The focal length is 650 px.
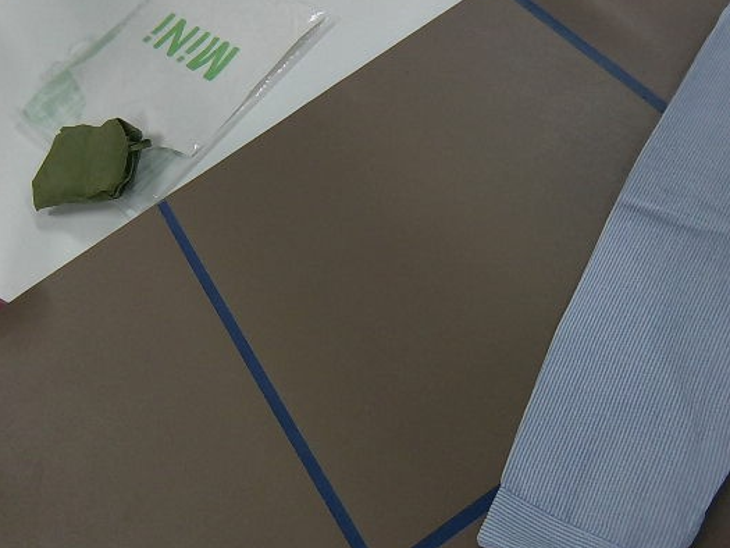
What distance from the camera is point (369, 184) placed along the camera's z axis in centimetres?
58.0

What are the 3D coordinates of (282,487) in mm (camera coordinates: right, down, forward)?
(-60, 157, 472)

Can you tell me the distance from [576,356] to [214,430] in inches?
11.08

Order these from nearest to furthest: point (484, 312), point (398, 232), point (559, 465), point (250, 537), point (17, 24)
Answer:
point (559, 465) < point (250, 537) < point (484, 312) < point (398, 232) < point (17, 24)

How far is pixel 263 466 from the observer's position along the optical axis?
48.3 cm

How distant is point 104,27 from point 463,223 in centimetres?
68.8

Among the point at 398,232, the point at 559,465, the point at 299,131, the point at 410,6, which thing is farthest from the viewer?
the point at 410,6

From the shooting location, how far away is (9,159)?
867mm

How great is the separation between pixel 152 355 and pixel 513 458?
12.22 inches

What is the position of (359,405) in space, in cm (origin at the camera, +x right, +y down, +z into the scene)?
(-0.4, 10.0, 48.8)

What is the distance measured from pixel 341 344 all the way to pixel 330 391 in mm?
39

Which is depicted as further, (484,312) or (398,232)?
(398,232)

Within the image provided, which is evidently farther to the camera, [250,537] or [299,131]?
[299,131]

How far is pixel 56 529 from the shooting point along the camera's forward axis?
50.1cm

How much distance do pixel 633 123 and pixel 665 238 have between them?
11.4cm

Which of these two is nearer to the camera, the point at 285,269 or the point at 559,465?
the point at 559,465

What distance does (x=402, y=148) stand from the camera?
590 mm

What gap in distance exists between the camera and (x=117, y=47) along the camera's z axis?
36.22 inches

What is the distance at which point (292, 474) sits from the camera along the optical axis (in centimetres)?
47.5

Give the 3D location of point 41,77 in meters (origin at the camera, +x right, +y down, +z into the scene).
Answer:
(-0.459, -0.278, 0.933)

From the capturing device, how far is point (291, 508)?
0.464 meters

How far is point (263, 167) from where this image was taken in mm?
619

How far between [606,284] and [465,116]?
0.206 m
